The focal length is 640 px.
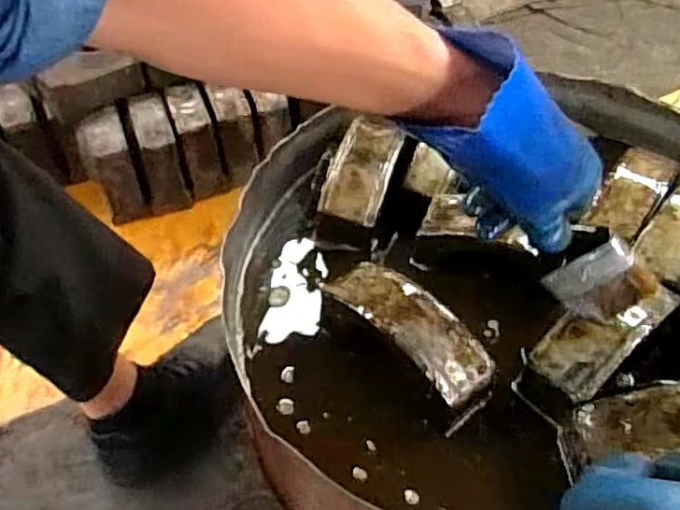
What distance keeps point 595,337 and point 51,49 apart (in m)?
0.439

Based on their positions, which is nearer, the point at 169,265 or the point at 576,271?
the point at 576,271

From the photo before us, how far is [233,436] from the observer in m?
0.864

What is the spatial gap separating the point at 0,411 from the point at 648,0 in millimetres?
1850

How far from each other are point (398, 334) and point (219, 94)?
2.669 feet

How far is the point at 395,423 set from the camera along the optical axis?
1.776 ft

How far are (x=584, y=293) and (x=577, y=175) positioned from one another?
0.135 meters

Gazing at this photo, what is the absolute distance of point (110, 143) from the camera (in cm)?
111.9

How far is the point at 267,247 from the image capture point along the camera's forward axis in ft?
2.229

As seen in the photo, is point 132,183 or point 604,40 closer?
point 132,183

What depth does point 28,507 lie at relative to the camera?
2.787ft

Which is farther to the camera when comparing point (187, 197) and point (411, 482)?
point (187, 197)

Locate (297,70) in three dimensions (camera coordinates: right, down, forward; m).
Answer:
(-0.023, -0.101, 0.349)

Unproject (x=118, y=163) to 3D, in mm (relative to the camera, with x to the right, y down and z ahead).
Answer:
(-397, -163, 1160)

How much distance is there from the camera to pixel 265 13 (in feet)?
1.056

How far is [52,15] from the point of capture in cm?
27.8

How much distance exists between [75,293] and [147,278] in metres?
0.136

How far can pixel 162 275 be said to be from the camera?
114.7 cm

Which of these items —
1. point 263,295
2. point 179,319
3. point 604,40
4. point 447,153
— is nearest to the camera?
point 447,153

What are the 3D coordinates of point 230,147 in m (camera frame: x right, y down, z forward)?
(-0.204, -0.201, 1.194)

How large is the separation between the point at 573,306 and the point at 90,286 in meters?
0.507

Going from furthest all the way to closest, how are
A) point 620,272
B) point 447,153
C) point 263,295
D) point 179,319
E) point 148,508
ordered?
point 179,319 > point 148,508 > point 263,295 > point 620,272 > point 447,153

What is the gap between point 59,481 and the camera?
2.844 ft
